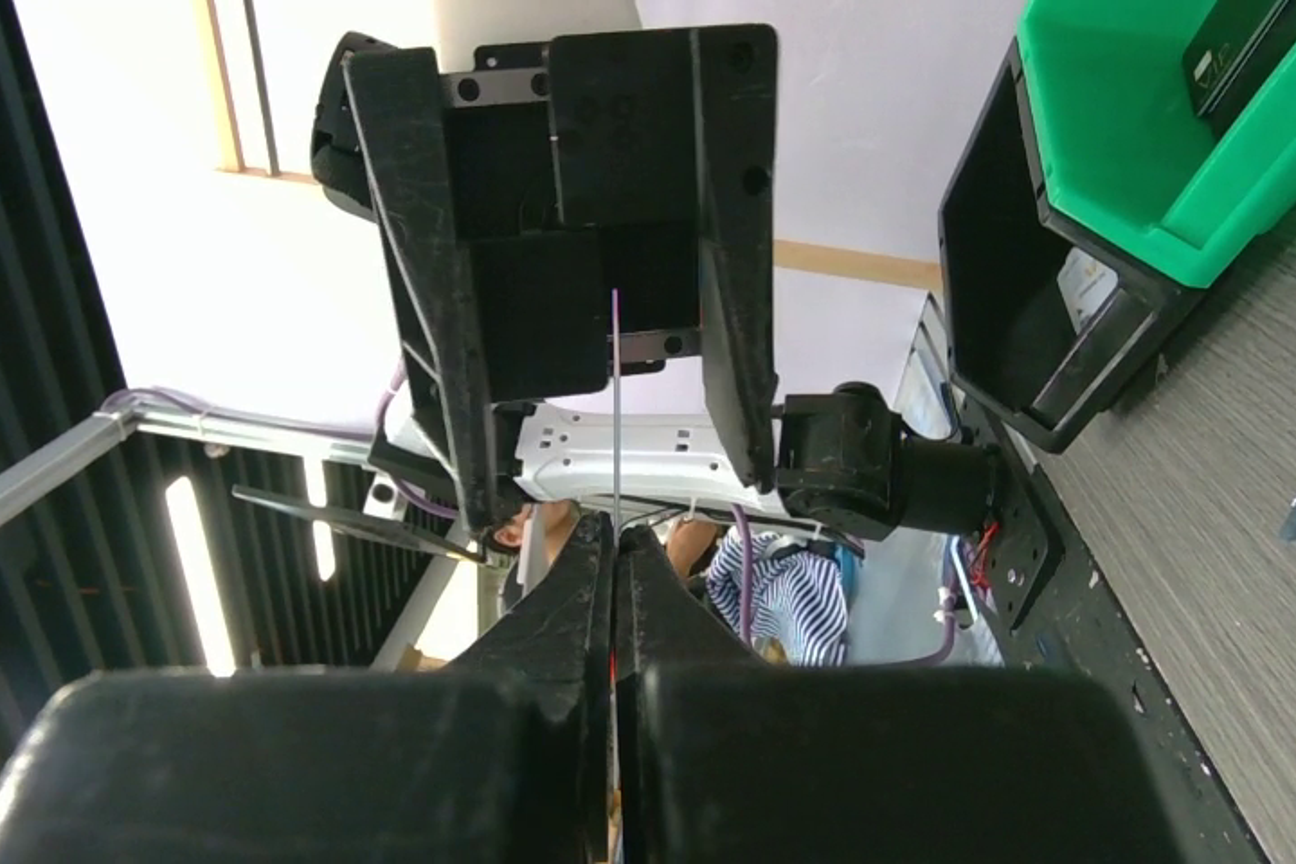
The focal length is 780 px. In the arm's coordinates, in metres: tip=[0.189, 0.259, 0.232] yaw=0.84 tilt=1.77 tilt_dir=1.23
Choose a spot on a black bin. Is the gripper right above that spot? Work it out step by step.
Black bin: pixel (1043, 373)
Going straight down, the gripper lands: right of the image
Offset right in the image ≈ 0.183 m (as if seen from straight overhead; perspective puts the point's pixel left of the landing spot)
Offset up in the image ≈ 0.243 m
Image right, in the arm's axes = (cos(yaw), sin(yaw)) = (cos(0.84), sin(0.84)) = (0.667, 0.745)
Image up, in the arm's axes = (-sin(yaw), cos(yaw)) = (-0.745, 0.667)
Move = offset right × image right + offset up × image up = 0.183 × (0.667, 0.745) + 0.243 × (-0.745, 0.667) = (-0.059, 0.298) m
New position = tip + move = (0.189, 0.259) + (-0.059, 0.298) = (0.130, 0.557) m
Distance to move = √((-0.059)² + 0.298²) = 0.304 m
Lined up (within 0.02 m)? 0.304 ≥ 0.02, so no
